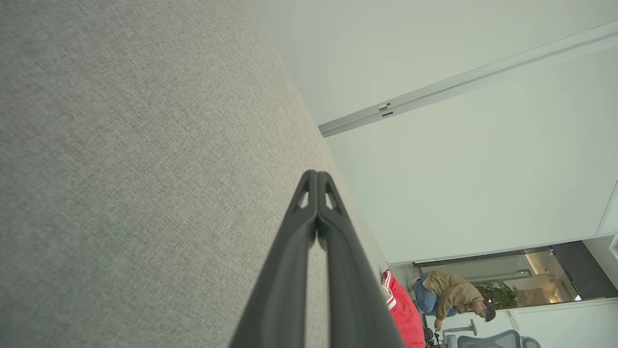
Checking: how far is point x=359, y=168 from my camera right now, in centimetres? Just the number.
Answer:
91.2
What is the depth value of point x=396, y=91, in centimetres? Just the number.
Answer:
69.8
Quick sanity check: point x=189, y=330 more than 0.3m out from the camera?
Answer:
no
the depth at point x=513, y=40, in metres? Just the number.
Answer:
0.568
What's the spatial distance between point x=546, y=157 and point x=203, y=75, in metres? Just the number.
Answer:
1.067
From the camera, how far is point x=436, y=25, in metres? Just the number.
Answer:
0.576
